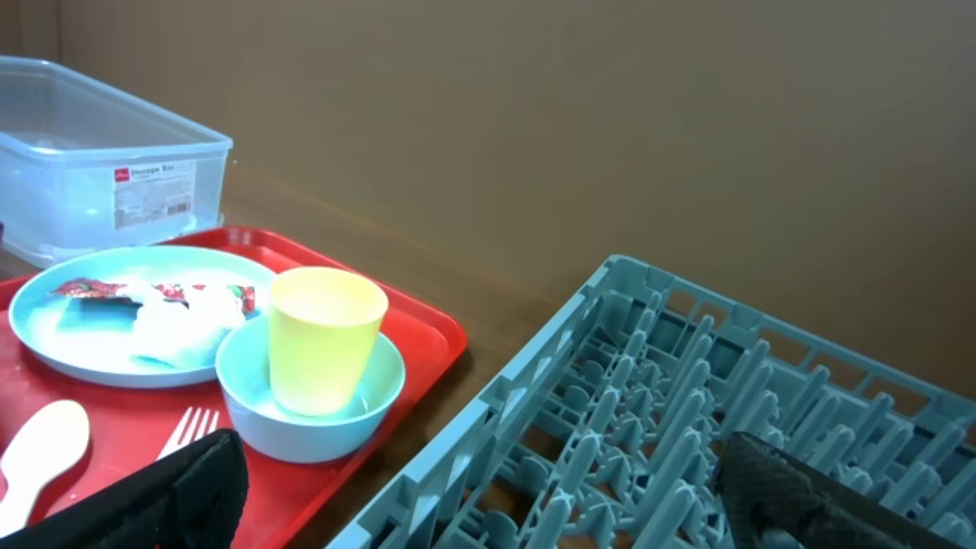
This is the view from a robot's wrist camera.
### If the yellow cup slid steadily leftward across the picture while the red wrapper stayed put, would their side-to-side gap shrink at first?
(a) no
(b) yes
b

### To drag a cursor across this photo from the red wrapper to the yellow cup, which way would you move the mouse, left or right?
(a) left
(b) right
b

